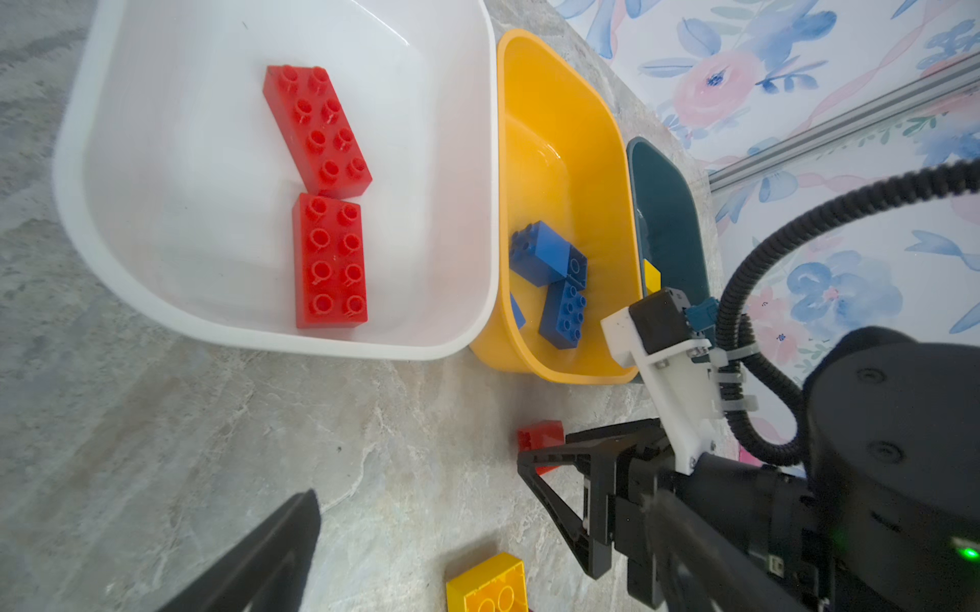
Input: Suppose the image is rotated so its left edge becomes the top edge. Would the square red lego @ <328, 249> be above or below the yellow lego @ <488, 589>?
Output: above
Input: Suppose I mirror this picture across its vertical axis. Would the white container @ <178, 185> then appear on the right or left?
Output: right
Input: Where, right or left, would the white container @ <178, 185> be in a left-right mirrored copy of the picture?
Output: right
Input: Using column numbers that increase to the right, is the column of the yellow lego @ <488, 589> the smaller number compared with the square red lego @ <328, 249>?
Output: no
